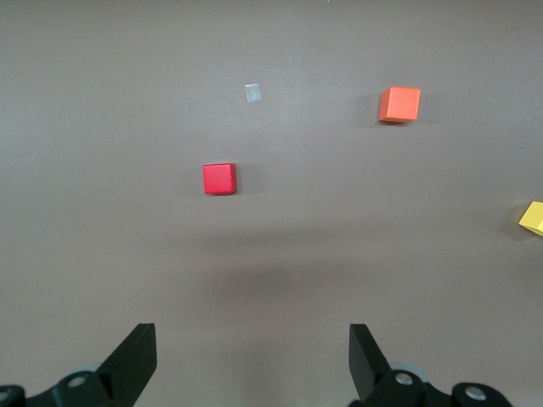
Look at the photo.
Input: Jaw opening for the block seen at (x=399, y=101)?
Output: around 5.7 cm
